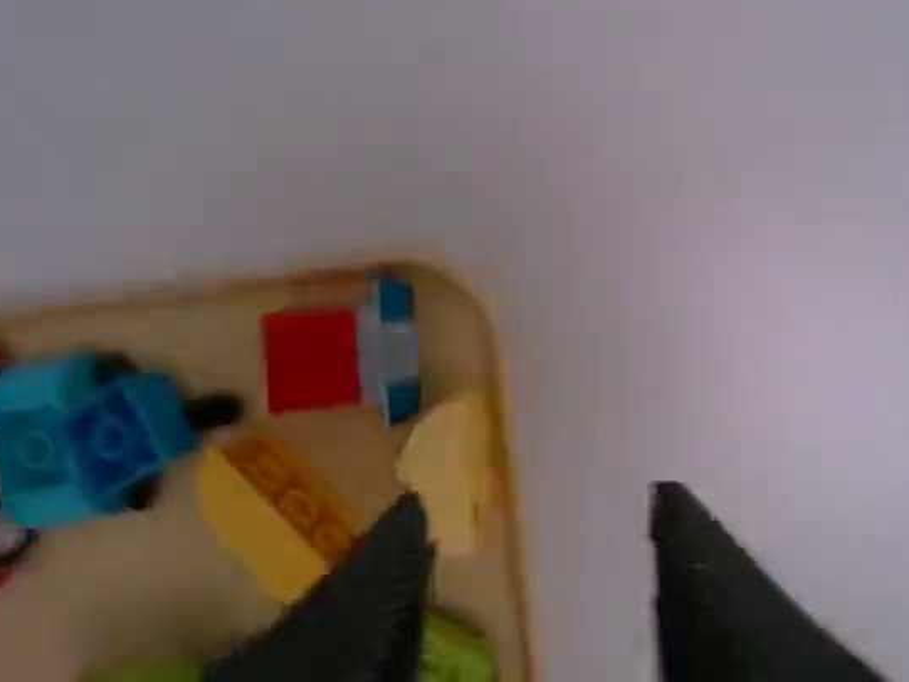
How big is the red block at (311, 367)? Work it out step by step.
Physical size: about 3.2 cm
Edge pixels: (307, 310), (315, 409)
Apparent size = sqrt((315 - 307)^2 + (409 - 310)^2) = 99 px
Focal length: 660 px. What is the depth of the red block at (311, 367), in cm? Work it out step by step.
Distance = focal length * physical size / apparent size = 660 * 3.2 / 99 = 21.3 cm
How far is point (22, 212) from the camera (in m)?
0.26
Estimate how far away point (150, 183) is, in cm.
25.1
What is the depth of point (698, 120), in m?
0.22
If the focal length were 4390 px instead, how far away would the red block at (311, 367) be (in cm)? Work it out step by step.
Distance = focal length * physical size / apparent size = 4390 * 3.2 / 99 = 141.9 cm
